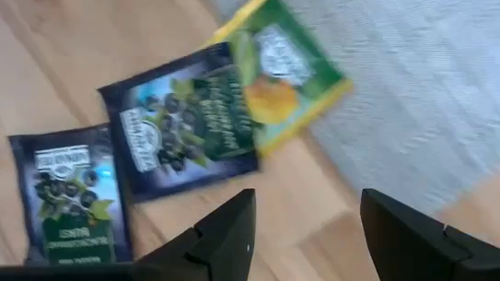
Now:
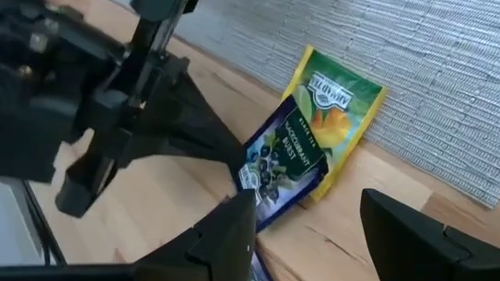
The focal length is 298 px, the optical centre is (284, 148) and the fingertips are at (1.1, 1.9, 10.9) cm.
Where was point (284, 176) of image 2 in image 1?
[198, 149]
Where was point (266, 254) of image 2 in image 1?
[138, 217]
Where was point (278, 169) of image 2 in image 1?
[191, 139]
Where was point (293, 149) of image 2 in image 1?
[216, 121]
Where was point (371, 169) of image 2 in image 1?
[301, 164]
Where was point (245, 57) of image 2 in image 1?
out of view
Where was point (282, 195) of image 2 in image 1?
[189, 170]
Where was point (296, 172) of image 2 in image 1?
[215, 150]
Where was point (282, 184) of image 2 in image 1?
[192, 157]
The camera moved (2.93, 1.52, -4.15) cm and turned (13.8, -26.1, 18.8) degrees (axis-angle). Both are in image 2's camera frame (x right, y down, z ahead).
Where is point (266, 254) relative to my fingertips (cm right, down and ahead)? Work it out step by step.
In image 1: (138, 217)
Lens distortion: small
Corrected for the turn = (138, 217) rotated by (-13.8, 26.1, -18.8) degrees = (317, 311)
Shift in y = 311 - 254 = 57 px
Pixels from centre = 311 - 148 = 163 px
Depth = (focal length * move down - pixels from centre * move ahead) / shift = (298 * 1.52 - 163 * (-4.15)) / 57 = (452.96 - (-676.45)) / 57 = 1129.41 / 57 = 19.8 cm
Right of the camera = (x - centre x) * depth / focal length = (266 - 284) * 19.8 / 298 = -1.2 cm
Down from the camera = (y - centre y) * depth / focal length = (254 - 148) * 19.8 / 298 = 7.0 cm
Offset = (right, down, depth) - fingertips = (-1.2, 7.0, 19.8) - (1.1, 1.9, 10.9) = (-2.3, 5.1, 8.9) cm
Would closing now pinch that exact spot? no
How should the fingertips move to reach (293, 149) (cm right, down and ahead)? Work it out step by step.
In image 1: (216, 121)
Lens distortion: small
Corrected for the turn = (216, 121) rotated by (-13.8, 26.1, -18.8) degrees = (359, 194)
Shift in x = 359 - 293 = 66 px
Pixels from centre = 359 - 284 = 75 px
Depth = (focal length * move right - pixels from centre * move ahead) / shift = (298 * 2.93 - 75 * (-4.15)) / 66 = (873.14 - (-311.25)) / 66 = 1184.39 / 66 = 17.9 cm
Right of the camera = (x - centre x) * depth / focal length = (293 - 284) * 17.9 / 298 = 0.5 cm
Down from the camera = (y - centre y) * depth / focal length = (149 - 148) * 17.9 / 298 = 0.1 cm
Offset = (right, down, depth) - fingertips = (0.5, 0.1, 17.9) - (1.1, 1.9, 10.9) = (-0.6, -1.8, 7.0) cm
Would closing now pinch that exact spot? no
